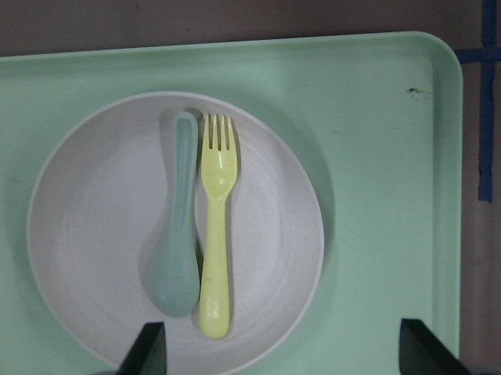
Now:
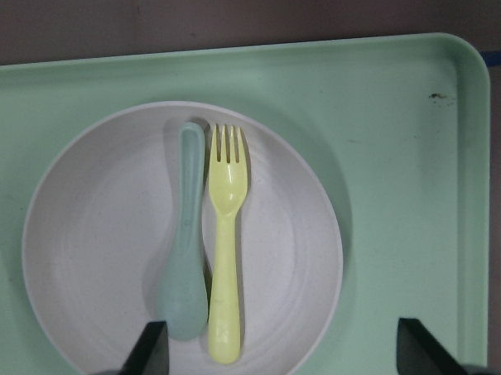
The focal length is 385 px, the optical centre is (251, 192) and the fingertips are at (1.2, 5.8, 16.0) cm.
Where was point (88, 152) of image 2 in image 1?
[88, 138]
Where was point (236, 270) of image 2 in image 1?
[226, 251]
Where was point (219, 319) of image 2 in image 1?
[210, 296]
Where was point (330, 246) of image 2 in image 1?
[313, 230]
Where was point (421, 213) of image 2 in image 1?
[399, 200]
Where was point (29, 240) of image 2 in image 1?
[33, 220]
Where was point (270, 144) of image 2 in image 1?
[258, 133]
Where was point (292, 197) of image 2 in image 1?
[279, 183]
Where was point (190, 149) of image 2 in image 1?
[184, 137]
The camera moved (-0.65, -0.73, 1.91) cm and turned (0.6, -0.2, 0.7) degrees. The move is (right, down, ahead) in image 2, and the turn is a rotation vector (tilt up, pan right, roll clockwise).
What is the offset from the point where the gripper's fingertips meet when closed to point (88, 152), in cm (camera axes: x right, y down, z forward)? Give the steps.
In image 1: (88, 138)
Lens distortion: small
Without the rotation = (88, 138) rotated by (-0.6, 0.2, -0.7) degrees = (89, 144)
Disparity in y = 144 - 152 = -8 px, too small to triangulate
Depth by eye: about 23.8 cm
Right of the camera = (x - centre x) * depth / focal length = (88 - 251) * 23.8 / 385 = -10.1 cm
Down from the camera = (y - centre y) * depth / focal length = (152 - 192) * 23.8 / 385 = -2.5 cm
From the fingertips = (right, down, depth) - fingertips = (-10.1, -2.5, 23.8) - (1.2, 5.8, 16.0) = (-11.3, -8.3, 7.8) cm
Would the fingertips close on that exact spot? no
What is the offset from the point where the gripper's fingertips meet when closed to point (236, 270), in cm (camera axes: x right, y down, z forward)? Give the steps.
In image 1: (226, 251)
Lens distortion: small
Without the rotation = (226, 251) rotated by (-0.6, 0.2, -0.7) degrees = (228, 255)
Disparity in y = 255 - 270 = -15 px
Pixels from centre = 255 - 192 = 63 px
Depth = (focal length * move down - pixels from centre * move ahead) / disparity = (385 * (-0.73) - 63 * 1.91) / (-15) = (-281.05 - 120.33) / (-15) = -401.38 / (-15) = 26.8 cm
Right of the camera = (x - centre x) * depth / focal length = (236 - 251) * 26.8 / 385 = -1.0 cm
Down from the camera = (y - centre y) * depth / focal length = (270 - 192) * 26.8 / 385 = 5.4 cm
From the fingertips = (right, down, depth) - fingertips = (-1.0, 5.4, 26.8) - (1.2, 5.8, 16.0) = (-2.2, -0.4, 10.8) cm
Would the fingertips close on that exact spot? no
